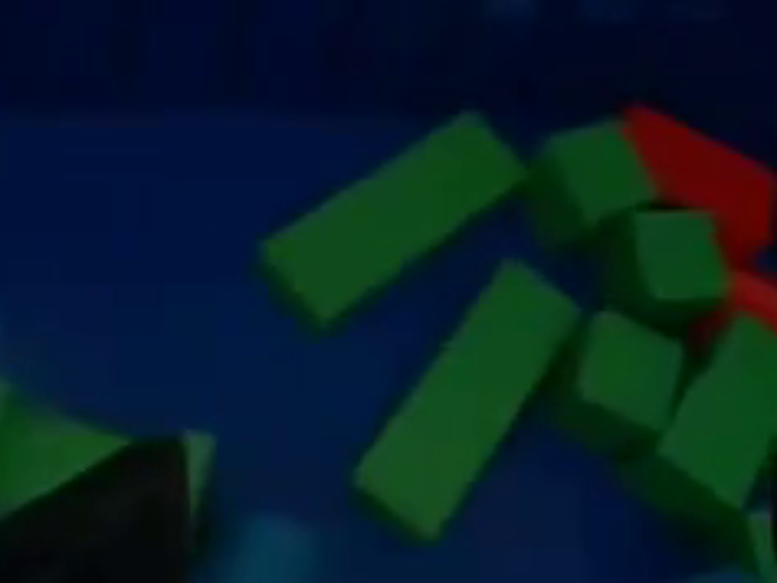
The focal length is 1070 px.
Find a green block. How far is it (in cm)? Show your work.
Pixel: (408, 211)
Endpoints: (363, 178), (421, 258)
Size in the image = sqrt((421 - 363)^2 + (258 - 178)^2) = 99 px
Physical size: about 2.9 cm
Distance = focal length * physical size / size in the image = 1070 * 2.9 / 99 = 31.3 cm
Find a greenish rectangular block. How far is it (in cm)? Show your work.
Pixel: (617, 391)
Endpoints: (590, 442), (647, 328)
Size in the image = sqrt((647 - 590)^2 + (442 - 328)^2) = 127 px
Physical size: about 3.7 cm
Distance = focal length * physical size / size in the image = 1070 * 3.7 / 127 = 31.2 cm
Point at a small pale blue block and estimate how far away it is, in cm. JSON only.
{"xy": [260, 574], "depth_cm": 26.7}
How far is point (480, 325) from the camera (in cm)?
30.5
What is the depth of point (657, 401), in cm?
30.1
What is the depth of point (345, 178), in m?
0.33
